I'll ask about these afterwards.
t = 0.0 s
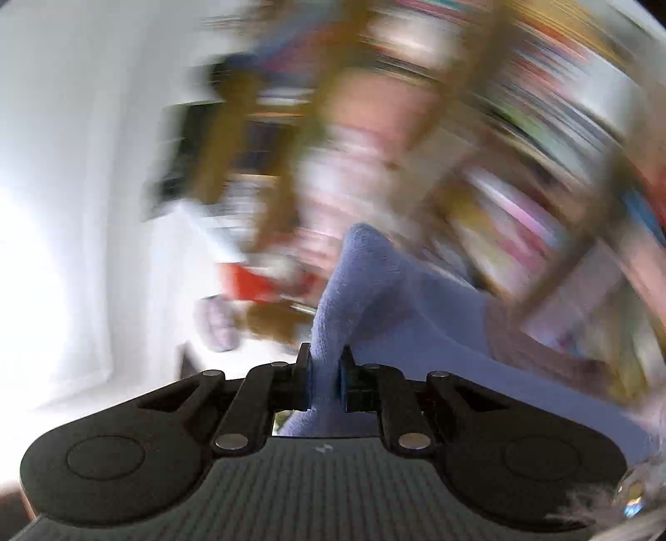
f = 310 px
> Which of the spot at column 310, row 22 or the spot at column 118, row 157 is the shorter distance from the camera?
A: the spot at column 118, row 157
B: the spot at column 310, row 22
B
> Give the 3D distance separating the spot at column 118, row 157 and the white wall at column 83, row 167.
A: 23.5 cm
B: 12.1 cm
A
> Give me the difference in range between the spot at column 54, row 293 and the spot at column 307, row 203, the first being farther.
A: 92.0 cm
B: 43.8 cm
A
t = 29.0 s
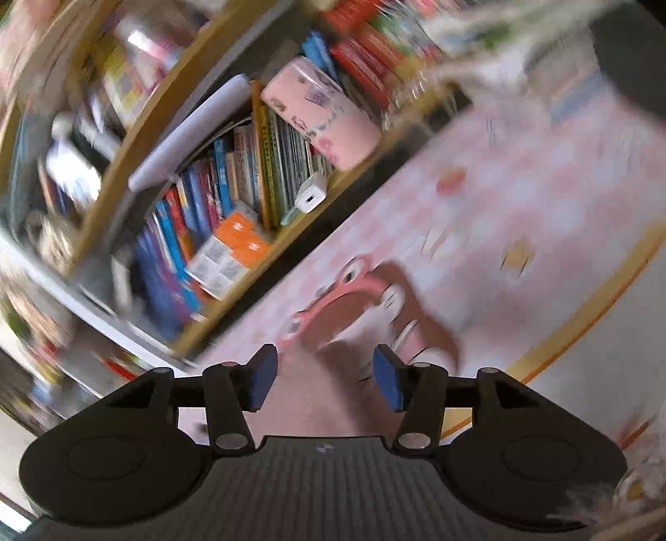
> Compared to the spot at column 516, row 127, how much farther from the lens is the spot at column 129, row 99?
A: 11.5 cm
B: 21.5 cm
A
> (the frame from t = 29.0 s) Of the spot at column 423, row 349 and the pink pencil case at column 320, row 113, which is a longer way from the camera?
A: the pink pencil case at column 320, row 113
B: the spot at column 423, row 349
A
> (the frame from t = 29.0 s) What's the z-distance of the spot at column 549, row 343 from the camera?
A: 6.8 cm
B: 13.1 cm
B
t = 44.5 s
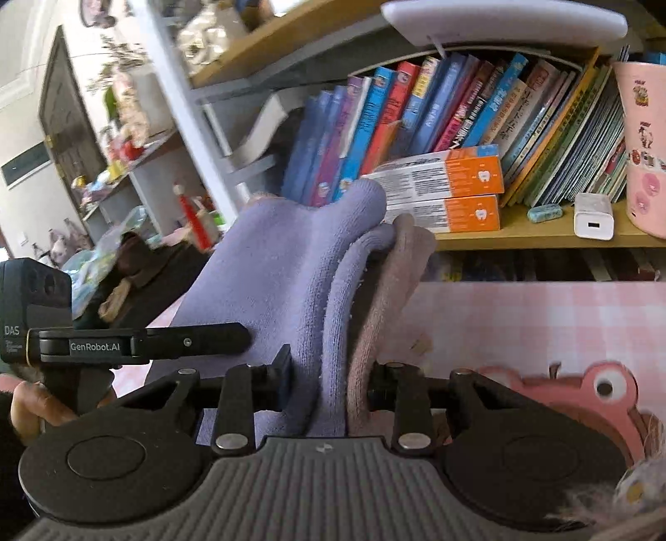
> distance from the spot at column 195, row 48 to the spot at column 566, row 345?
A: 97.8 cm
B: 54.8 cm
B
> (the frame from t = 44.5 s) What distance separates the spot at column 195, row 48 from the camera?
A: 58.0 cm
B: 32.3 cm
B
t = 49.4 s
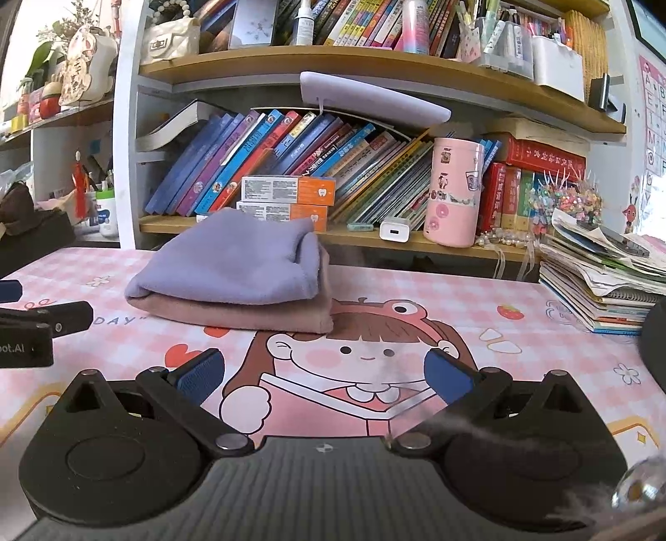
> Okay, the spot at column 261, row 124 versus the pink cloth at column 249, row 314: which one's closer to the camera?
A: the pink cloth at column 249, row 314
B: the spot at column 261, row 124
A
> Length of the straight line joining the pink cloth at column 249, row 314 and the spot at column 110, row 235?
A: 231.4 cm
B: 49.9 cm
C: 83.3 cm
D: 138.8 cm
B
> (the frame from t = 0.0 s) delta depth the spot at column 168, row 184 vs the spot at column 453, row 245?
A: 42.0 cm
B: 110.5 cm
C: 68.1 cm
A
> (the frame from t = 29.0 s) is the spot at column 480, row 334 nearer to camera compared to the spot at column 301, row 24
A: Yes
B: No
A
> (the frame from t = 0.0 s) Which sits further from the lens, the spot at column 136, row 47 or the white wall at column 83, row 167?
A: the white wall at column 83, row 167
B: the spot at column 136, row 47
A
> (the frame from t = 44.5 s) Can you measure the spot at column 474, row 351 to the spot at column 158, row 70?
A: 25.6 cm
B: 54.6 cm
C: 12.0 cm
B
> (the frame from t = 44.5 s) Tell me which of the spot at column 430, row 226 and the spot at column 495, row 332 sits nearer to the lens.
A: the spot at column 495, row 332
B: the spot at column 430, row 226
A
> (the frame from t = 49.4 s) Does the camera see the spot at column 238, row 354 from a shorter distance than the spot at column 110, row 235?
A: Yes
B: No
A
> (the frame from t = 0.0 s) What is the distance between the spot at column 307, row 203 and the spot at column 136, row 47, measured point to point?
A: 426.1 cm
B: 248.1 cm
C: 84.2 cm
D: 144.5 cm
D
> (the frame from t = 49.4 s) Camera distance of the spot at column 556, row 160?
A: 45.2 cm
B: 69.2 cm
A
